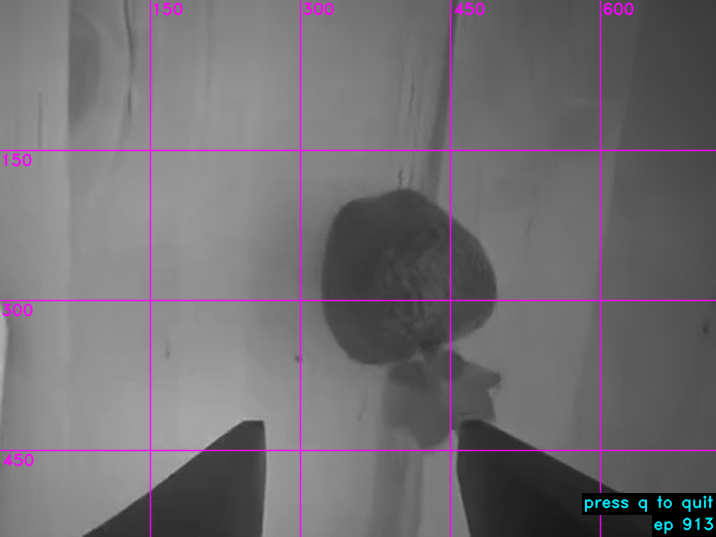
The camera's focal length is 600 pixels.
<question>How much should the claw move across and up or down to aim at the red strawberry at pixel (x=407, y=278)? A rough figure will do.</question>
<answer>9 mm to the right, 22 mm up</answer>
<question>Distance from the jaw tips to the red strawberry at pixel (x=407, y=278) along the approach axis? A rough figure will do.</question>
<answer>~28 mm</answer>
